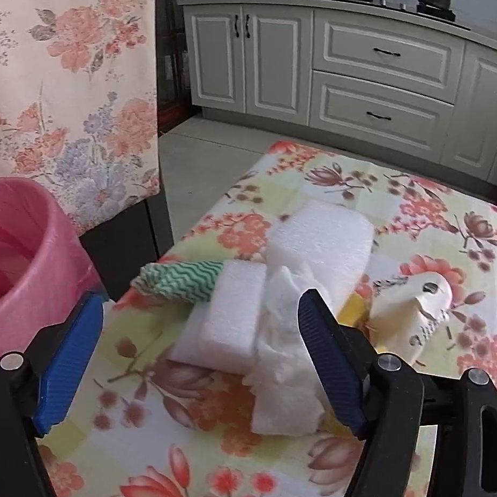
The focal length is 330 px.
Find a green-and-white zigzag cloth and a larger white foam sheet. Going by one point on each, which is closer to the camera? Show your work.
Green-and-white zigzag cloth: pixel (182, 283), depth ≈ 24.7 cm
Larger white foam sheet: pixel (326, 240), depth ≈ 20.7 cm
Comparison: 20.7 < 24.7
Closer to the camera: larger white foam sheet
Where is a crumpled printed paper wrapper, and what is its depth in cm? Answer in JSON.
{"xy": [419, 299], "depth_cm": 19.3}
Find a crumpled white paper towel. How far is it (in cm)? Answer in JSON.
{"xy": [287, 391], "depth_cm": 16.4}
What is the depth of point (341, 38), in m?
1.281
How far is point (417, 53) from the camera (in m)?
1.106
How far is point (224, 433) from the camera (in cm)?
18.6
